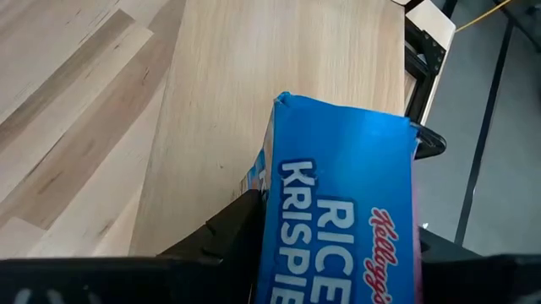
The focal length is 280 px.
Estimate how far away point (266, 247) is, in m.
0.064
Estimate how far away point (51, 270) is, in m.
0.035
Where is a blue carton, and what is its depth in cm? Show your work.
Location: (331, 170)
Opposite edges: (266, 198), (411, 198)
Size in the image = 411 - 266 = 145 px
Real size ~ 3.3 cm
Depth = focal length * real size / size in the image = 280 * 3.3 / 145 = 6.4 cm
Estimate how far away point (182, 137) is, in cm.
16.8
